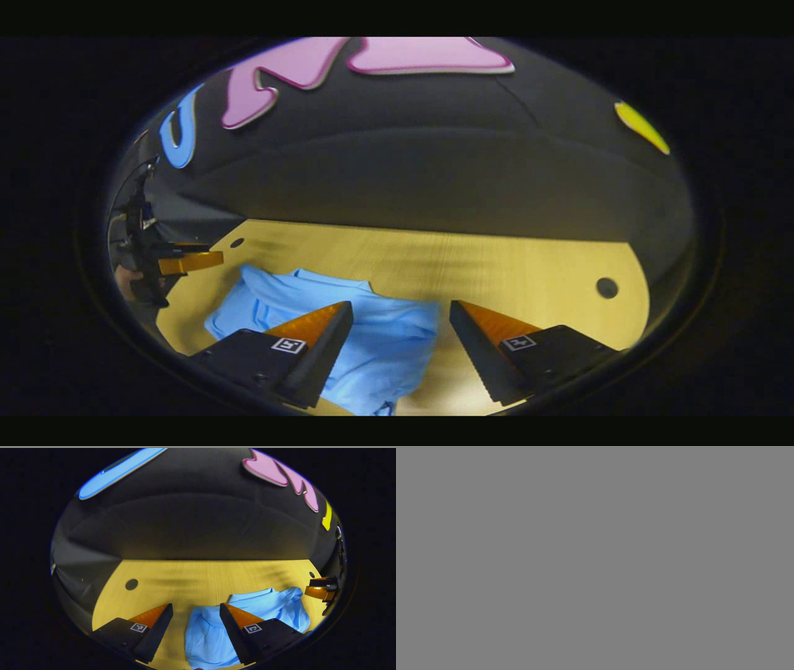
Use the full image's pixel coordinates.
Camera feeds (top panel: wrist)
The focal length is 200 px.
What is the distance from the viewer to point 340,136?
0.770ft

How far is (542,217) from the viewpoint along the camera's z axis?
0.286 meters

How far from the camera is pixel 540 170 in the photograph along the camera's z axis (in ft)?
0.683

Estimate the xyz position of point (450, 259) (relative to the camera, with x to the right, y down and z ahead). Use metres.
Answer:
(0.095, 0.065, 0.345)

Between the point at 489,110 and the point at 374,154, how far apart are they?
0.163 metres

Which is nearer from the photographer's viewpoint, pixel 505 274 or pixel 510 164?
pixel 510 164

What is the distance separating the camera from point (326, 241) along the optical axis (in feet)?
1.437

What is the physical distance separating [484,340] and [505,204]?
0.258 meters

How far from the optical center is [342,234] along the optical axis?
1.476 feet

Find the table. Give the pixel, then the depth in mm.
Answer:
(527,272), 288 mm

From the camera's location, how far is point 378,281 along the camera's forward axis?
323 millimetres

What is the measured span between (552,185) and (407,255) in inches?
11.28

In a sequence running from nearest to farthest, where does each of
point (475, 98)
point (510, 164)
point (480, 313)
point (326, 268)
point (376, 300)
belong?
point (480, 313)
point (475, 98)
point (510, 164)
point (376, 300)
point (326, 268)

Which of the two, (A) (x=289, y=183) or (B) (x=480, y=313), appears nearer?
(B) (x=480, y=313)

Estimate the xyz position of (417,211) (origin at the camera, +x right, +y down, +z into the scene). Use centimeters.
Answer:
(3.6, -3.3, 35.1)

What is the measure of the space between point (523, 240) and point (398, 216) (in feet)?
0.890

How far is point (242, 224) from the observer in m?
0.577

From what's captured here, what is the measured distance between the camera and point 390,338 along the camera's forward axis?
0.224m
